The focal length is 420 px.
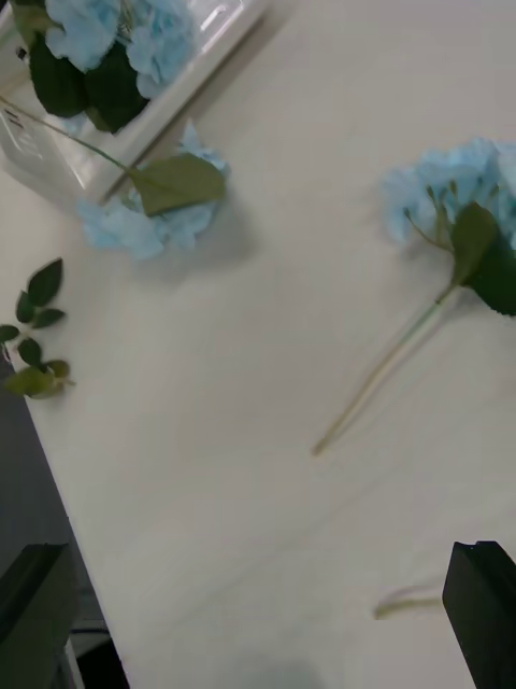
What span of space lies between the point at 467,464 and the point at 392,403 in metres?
0.071

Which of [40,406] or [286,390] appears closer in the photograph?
[286,390]

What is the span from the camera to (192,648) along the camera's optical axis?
39.8 centimetres

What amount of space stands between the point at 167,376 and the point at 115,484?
0.138 metres

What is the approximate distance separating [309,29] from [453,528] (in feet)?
1.708

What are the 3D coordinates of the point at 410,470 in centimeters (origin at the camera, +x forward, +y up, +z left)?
(33.9, -10.1, -12.7)

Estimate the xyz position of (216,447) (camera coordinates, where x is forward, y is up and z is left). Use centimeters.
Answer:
(42.5, -10.2, 3.6)

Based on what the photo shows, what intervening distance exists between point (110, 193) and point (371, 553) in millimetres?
528

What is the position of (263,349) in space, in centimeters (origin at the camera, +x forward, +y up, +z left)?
(42.0, -0.3, -1.1)

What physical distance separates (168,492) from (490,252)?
0.367 metres

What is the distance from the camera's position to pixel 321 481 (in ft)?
1.215

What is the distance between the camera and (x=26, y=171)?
0.489 metres

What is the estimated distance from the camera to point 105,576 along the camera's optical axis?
1.511 ft

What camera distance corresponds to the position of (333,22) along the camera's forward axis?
0.452m

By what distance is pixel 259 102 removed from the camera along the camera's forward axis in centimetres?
48.0

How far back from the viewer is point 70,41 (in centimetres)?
48.8

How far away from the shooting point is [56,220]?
2.031 ft

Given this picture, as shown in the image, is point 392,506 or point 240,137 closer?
point 392,506

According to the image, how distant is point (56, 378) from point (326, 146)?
42.8 centimetres

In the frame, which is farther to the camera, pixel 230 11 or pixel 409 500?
pixel 230 11

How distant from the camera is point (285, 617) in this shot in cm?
36.3
